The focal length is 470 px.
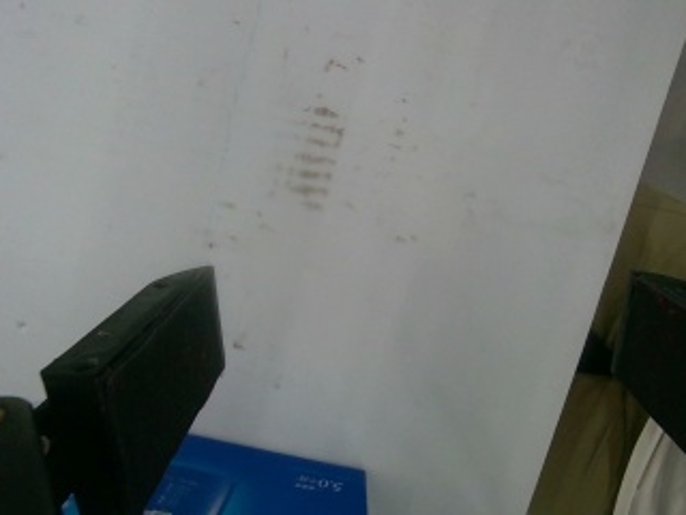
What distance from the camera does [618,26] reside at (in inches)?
12.72

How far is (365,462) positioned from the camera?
357 mm

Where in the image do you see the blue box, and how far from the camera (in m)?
[260, 488], 0.323 m

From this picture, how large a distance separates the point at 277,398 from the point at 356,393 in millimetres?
59

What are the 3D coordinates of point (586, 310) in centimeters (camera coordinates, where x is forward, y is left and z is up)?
(34.3, -18.6, -4.0)

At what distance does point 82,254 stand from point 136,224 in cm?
4.4

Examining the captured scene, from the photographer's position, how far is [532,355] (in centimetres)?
34.7

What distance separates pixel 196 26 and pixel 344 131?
0.120 metres

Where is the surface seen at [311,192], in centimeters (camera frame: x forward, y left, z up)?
(33.4, 2.2, 4.7)

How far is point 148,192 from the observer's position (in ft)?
1.088

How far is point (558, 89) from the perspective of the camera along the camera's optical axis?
32.6 cm

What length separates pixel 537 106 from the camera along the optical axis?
1.074 feet

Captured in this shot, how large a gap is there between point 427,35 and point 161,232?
0.231 metres

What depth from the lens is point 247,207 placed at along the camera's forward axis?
0.334 metres

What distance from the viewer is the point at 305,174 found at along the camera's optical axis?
1.088 ft
